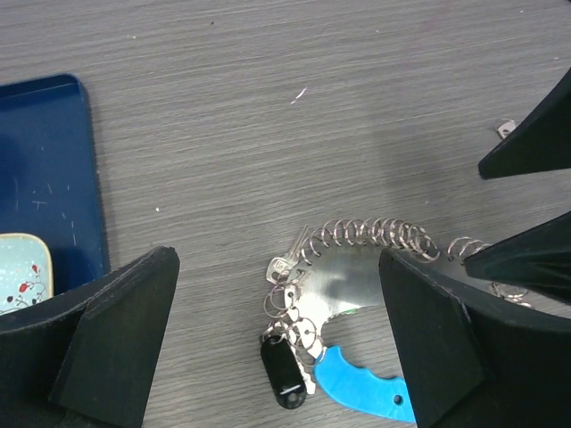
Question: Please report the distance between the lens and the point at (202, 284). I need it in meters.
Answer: I'd say 0.260 m.

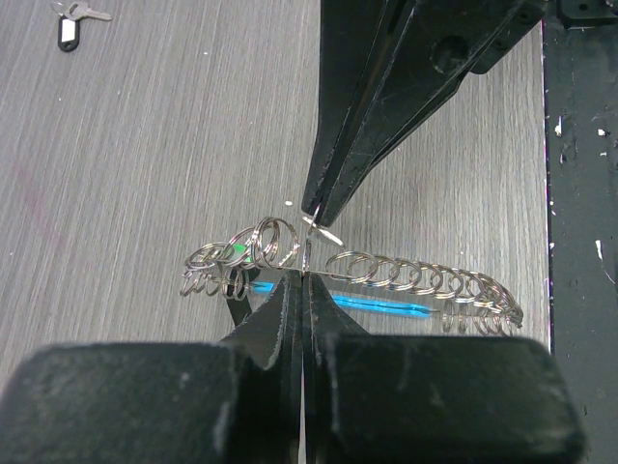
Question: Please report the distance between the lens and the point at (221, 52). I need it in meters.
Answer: I'd say 0.349 m.

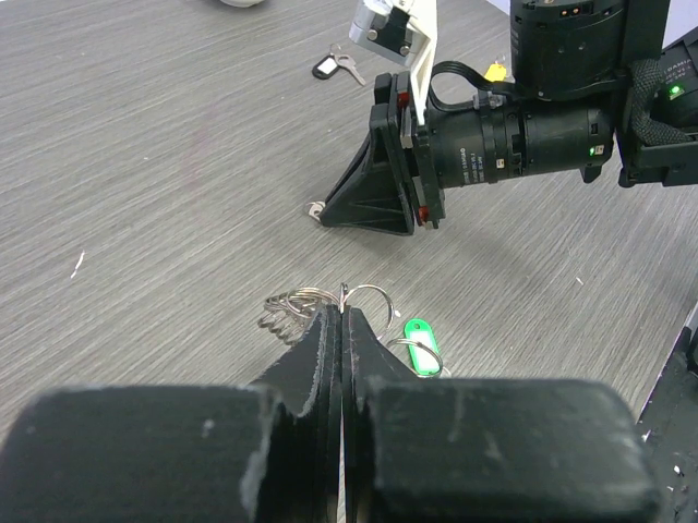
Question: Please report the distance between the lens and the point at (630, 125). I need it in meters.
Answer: I'd say 0.240 m.

